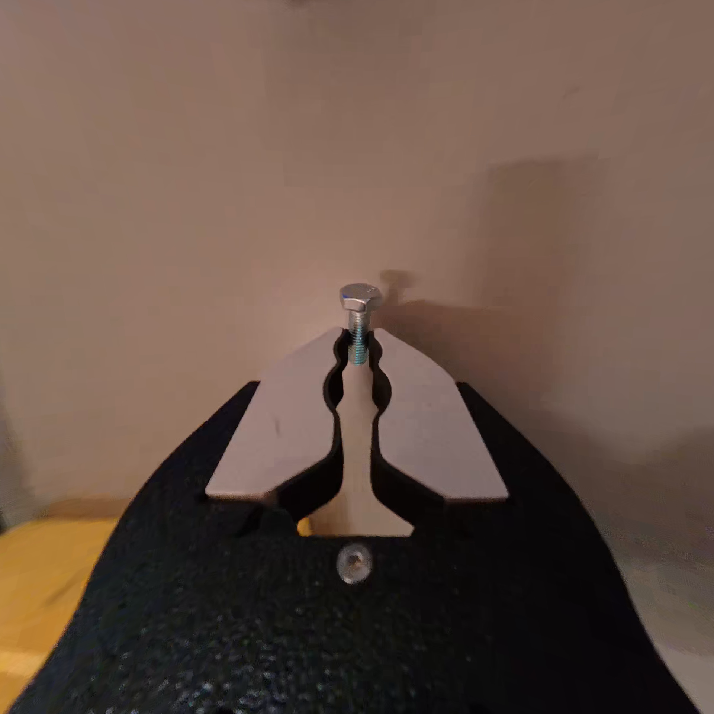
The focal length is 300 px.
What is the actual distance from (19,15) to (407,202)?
25.0 cm

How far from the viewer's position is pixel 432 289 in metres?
0.172

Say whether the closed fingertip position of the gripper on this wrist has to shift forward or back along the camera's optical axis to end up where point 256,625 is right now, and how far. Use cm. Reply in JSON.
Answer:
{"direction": "back", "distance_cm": 10.1}

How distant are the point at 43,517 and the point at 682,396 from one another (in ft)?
1.577

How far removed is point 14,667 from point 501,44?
368 millimetres

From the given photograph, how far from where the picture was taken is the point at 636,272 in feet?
0.505

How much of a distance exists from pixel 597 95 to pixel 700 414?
0.568 feet

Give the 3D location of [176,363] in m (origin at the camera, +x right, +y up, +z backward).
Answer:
(-0.126, -0.004, -0.209)

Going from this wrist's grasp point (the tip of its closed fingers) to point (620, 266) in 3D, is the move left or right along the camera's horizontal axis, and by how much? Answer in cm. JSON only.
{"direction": "right", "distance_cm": 13.6}

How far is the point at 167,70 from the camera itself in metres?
0.168

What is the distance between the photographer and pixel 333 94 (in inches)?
6.21

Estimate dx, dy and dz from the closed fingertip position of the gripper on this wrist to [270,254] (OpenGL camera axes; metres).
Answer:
(-0.052, 0.052, -0.039)

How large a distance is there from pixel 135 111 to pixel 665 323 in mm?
318

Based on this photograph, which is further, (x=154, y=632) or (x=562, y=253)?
(x=562, y=253)

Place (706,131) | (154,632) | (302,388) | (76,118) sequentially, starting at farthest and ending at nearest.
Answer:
(76,118) → (706,131) → (302,388) → (154,632)

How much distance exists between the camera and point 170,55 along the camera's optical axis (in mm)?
166

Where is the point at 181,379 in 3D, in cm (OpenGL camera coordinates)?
(-12.4, -1.6, -21.2)

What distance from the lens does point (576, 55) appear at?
138 mm

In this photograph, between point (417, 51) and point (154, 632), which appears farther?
point (417, 51)

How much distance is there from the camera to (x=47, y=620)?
15.6 cm

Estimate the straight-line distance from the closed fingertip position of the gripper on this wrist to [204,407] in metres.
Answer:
0.137

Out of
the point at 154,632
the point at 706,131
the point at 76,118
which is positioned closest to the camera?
the point at 154,632

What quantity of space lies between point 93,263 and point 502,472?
0.265 metres

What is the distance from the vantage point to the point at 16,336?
0.225m

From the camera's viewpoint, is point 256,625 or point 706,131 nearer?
point 256,625

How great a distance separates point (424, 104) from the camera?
152mm

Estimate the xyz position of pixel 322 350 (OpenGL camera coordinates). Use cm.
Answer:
(-1.3, 0.2, -10.9)
